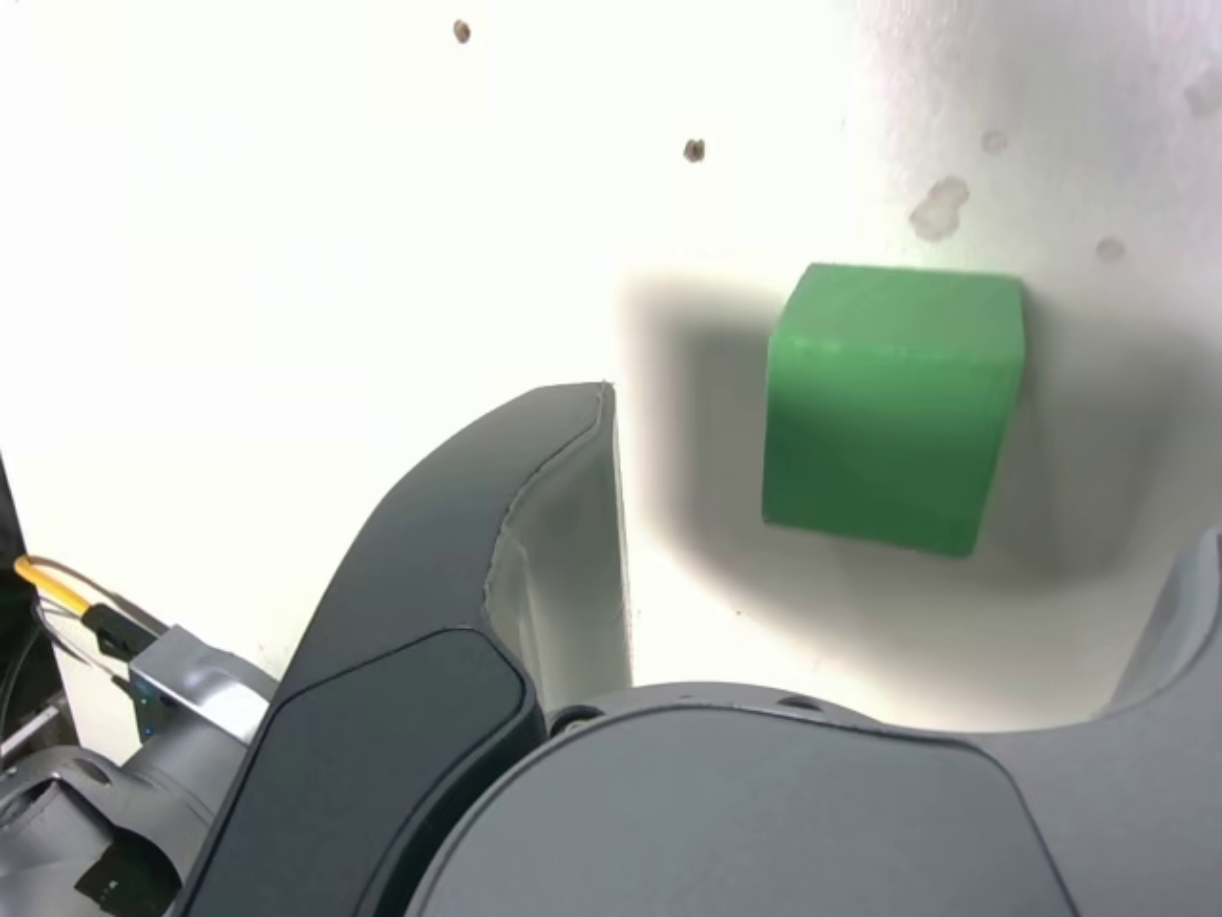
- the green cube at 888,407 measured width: 39 millimeters
